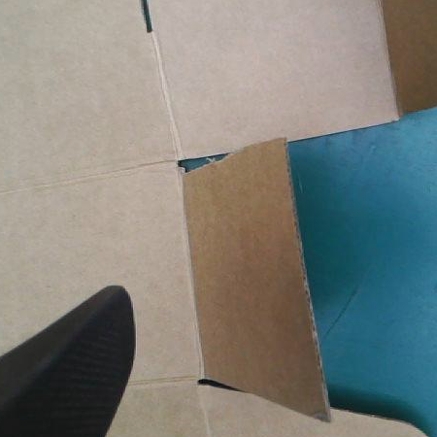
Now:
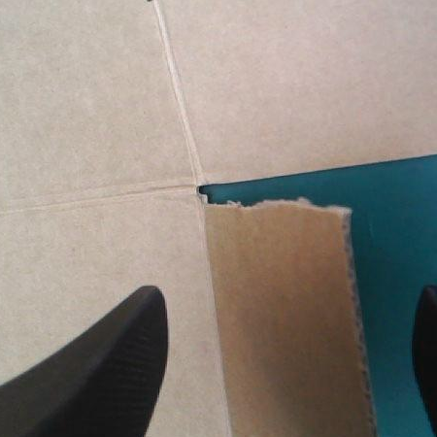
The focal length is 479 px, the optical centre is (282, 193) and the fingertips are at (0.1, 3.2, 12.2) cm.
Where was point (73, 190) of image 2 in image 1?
[76, 170]
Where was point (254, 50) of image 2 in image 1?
[222, 66]
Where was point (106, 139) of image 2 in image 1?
[107, 129]
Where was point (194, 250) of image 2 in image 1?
[174, 207]
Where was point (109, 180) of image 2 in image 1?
[107, 160]
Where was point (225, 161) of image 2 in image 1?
[199, 142]
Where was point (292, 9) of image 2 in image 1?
[247, 40]
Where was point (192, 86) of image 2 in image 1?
[177, 90]
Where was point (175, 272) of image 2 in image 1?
[158, 225]
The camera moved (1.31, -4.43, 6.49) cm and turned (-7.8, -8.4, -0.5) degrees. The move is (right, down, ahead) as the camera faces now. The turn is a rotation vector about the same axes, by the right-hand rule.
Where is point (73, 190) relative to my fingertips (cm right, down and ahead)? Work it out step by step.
In image 1: (76, 170)
Lens distortion: small
Corrected for the turn = (76, 170) rotated by (7.8, 8.4, 0.5) degrees = (153, 105)
Disparity in y = 105 − 190 = -85 px
Pixels from centre = 105 − 193 = -88 px
Depth = (focal length × move down − pixels from centre × move ahead) ÷ disparity = (479 × (-4.43) − (-88) × 6.49) ÷ (-85) = (-2121.97 − (-571.12)) ÷ (-85) = -1550.85 ÷ (-85) = 18.2 cm
Right of the camera = (x − centre x) × depth ÷ focal length = (73 − 282) × 18.2 ÷ 479 = -7.9 cm
Down from the camera = (y − centre y) × depth ÷ focal length = (190 − 193) × 18.2 ÷ 479 = -0.1 cm
Offset = (right, down, depth) − fingertips = (-7.9, -0.1, 18.2) − (0.1, 3.2, 12.2) = (-8.0, -3.3, 6.0) cm
Between the fingers? no
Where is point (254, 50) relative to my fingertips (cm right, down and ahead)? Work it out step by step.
In image 1: (222, 66)
Lens distortion: small
Corrected for the turn = (222, 66) rotated by (7.8, 8.4, 0.5) degrees = (293, -6)
Disparity in y = -6 − 50 = -56 px
Pixels from centre = -6 − 193 = -199 px
Depth = (focal length × move down − pixels from centre × move ahead) ÷ disparity = (479 × (-4.43) − (-199) × 6.49) ÷ (-56) = (-2121.97 − (-1291.51)) ÷ (-56) = -830.46 ÷ (-56) = 14.8 cm
Right of the camera = (x − centre x) × depth ÷ focal length = (254 − 282) × 14.8 ÷ 479 = -0.9 cm
Down from the camera = (y − centre y) × depth ÷ focal length = (50 − 193) × 14.8 ÷ 479 = -4.4 cm
Offset = (right, down, depth) − fingertips = (-0.9, -4.4, 14.8) − (0.1, 3.2, 12.2) = (-1.0, -7.6, 2.6) cm
Between the fingers? no
